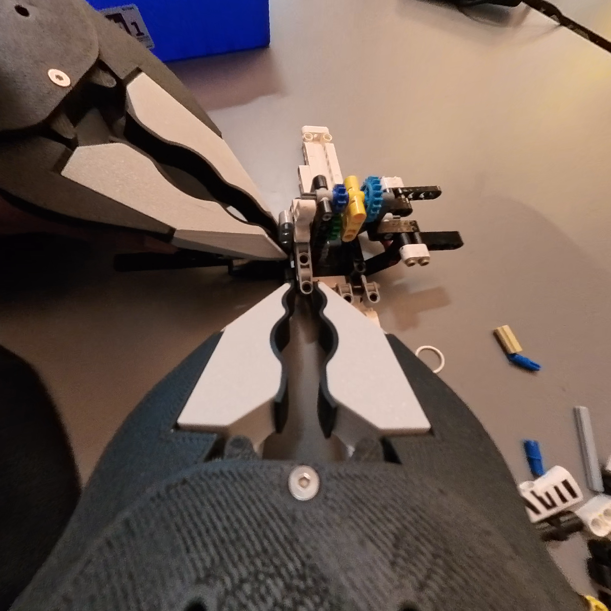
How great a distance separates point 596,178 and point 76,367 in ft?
1.30

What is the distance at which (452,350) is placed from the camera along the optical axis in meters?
0.16

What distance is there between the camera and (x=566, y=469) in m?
0.13

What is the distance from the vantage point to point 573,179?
0.20m

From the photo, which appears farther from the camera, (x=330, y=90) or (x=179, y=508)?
(x=330, y=90)

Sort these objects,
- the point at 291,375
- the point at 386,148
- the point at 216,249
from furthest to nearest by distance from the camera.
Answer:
the point at 386,148, the point at 291,375, the point at 216,249

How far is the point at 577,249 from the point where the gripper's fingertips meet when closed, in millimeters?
194

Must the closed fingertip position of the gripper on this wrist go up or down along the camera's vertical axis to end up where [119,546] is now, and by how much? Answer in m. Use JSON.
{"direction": "down", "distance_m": 0.054}

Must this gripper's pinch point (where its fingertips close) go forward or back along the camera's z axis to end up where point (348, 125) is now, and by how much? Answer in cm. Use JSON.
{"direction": "forward", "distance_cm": 7.6}

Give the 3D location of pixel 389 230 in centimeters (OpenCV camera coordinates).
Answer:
(4.7, -4.2, 14.3)

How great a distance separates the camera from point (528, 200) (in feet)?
0.64

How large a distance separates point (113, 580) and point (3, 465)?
0.449ft

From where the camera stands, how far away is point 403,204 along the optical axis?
0.15 m

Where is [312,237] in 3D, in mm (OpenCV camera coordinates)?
(4, -37, 140)

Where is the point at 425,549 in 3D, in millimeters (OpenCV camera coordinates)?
(20, 40, 42)

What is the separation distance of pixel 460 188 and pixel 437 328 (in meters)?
0.12

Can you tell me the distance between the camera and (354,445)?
2.89 inches

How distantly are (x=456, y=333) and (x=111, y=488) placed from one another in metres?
0.17

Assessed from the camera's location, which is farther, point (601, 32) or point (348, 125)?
point (601, 32)

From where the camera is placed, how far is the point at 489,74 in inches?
9.83

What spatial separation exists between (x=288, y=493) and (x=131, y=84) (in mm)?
165

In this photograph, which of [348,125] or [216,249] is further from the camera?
[348,125]

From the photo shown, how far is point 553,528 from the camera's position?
11.9 cm

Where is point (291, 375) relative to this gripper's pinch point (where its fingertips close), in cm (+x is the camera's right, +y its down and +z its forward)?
(-0.8, 5.6, 0.0)

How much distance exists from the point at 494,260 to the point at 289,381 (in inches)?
6.38

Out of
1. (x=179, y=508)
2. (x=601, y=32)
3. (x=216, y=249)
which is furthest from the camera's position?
(x=601, y=32)

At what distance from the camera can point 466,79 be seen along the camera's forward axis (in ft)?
0.81
